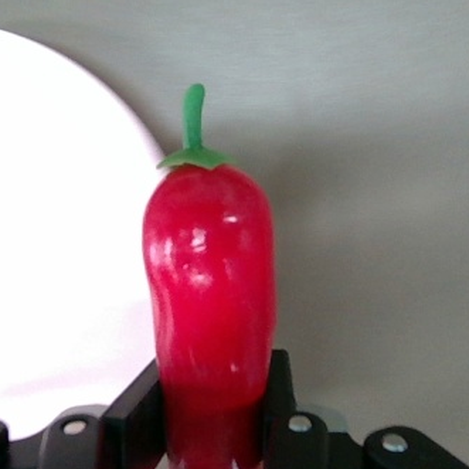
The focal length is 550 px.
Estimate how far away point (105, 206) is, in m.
0.225
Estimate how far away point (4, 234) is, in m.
0.231
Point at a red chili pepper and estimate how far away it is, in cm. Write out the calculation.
Position in the image: (207, 224)
Edge pixels: (152, 299), (276, 293)
Size in the image = sqrt((276 - 152)**2 + (299 - 293)**2) = 124 px
Real size ~ 2.9 cm
Distance = focal length * real size / size in the image = 550 * 2.9 / 124 = 12.9 cm
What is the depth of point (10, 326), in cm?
23.5
